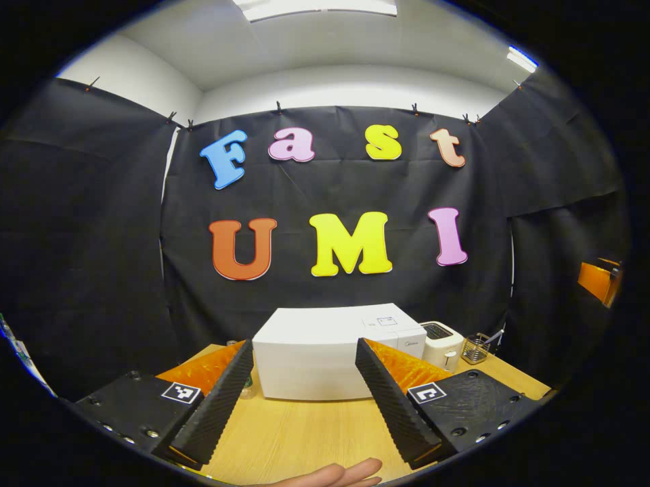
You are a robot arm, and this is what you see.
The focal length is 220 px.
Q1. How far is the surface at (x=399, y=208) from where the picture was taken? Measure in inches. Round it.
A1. Around 37 in

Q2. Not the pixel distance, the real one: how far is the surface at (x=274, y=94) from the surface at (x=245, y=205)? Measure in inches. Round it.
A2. Around 37 in

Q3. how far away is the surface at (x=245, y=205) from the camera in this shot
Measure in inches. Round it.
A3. Around 36 in

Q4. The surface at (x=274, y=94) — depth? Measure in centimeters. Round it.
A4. Around 107 cm

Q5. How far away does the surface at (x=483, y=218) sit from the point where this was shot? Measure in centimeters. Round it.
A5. Around 84 cm

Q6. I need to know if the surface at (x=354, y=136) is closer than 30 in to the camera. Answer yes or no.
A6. No

